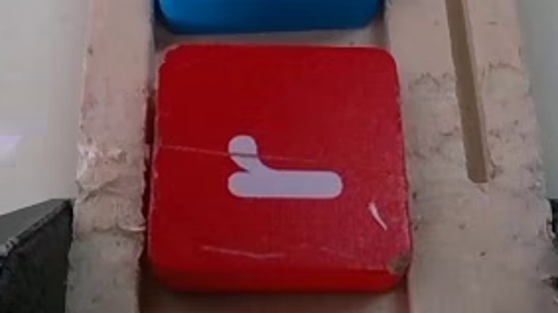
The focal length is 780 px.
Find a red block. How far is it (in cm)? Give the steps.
Position in the image: (279, 186)
Edges: (152, 168), (403, 168)
Size in the image = 403 - 152 = 251 px
Actual size ≈ 3.0 cm
Distance = focal length × actual size / size in the image = 780 × 3.0 / 251 = 9.3 cm
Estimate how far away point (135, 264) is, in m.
0.095
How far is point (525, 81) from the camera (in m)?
0.102
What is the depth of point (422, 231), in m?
0.098
